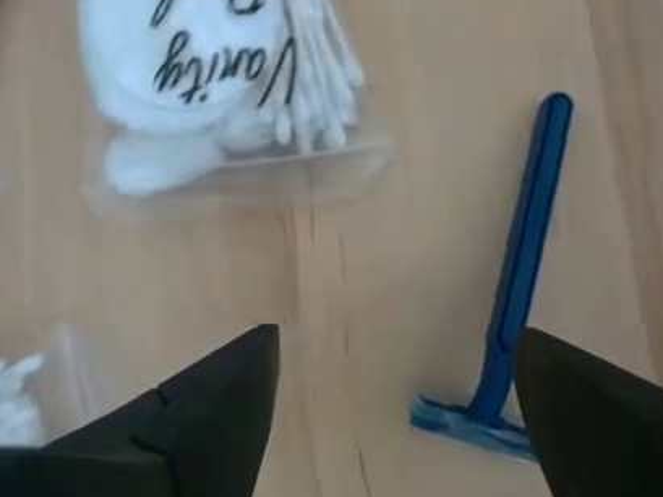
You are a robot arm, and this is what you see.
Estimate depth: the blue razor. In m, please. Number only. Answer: 0.157
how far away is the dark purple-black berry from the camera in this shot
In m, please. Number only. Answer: Dark purple-black berry not visible
